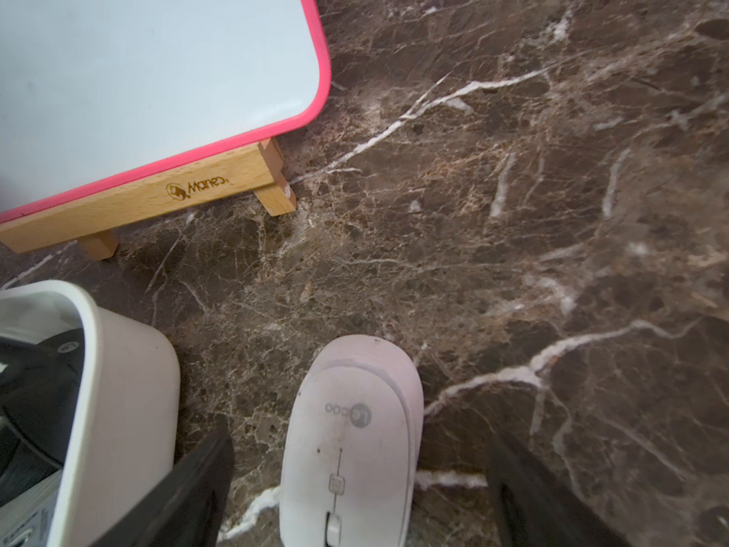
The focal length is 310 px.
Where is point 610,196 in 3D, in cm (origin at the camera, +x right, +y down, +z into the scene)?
(13.0, -3.8, 16.7)

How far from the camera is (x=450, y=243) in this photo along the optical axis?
0.178 m

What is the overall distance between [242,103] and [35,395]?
6.85 inches

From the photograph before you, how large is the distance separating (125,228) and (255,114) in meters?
0.170

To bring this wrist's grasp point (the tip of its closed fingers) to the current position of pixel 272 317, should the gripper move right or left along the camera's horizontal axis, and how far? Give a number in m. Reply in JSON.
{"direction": "left", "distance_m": 0.055}

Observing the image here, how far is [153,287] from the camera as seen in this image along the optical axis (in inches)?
8.60

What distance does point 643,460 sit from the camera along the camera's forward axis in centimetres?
12.9

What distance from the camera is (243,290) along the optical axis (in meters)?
0.200

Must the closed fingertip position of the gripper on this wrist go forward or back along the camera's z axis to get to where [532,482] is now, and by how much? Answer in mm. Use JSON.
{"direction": "back", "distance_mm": 22}

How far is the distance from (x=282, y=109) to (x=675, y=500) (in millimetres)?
234

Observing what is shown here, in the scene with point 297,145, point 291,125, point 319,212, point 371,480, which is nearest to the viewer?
point 371,480

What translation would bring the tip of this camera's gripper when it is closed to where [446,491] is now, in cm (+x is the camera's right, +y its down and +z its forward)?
(4.0, 4.1, 4.5)

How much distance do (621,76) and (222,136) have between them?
23.7cm

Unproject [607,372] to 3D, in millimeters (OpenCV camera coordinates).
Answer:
(109, 42, 142)

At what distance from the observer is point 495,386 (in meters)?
0.149

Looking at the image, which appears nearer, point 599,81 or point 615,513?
point 615,513

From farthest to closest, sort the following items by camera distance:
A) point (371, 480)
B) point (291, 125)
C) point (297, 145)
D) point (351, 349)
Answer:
point (297, 145), point (291, 125), point (351, 349), point (371, 480)

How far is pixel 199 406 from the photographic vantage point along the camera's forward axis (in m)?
0.180

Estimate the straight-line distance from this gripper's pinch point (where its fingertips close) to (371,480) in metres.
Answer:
0.039

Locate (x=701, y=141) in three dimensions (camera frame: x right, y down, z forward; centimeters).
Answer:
(17.5, -6.4, 16.6)

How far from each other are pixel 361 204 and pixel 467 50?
13.3 cm

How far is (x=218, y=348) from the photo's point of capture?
0.190 meters

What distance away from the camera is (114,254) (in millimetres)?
239

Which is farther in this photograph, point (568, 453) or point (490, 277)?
point (490, 277)

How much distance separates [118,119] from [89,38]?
34mm

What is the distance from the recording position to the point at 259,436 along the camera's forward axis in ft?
0.547

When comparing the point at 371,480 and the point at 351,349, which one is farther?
the point at 351,349
